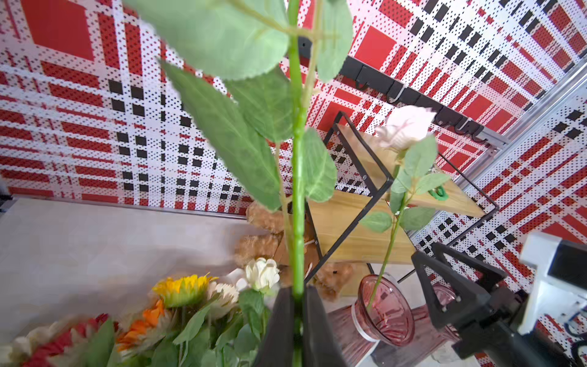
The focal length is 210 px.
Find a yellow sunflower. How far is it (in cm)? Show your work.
Position in the image: (180, 292)
Opposite edges: (184, 277), (187, 304)
Apparent size = √((187 − 184)² + (304 − 277)²) = 27 px
Real size ≈ 4.3 cm
Distance = focal length × real size ÷ apparent size = 210 × 4.3 ÷ 27 = 33.4 cm
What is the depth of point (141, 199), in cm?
53.2
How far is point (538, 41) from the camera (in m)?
0.457
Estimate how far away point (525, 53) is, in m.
0.470
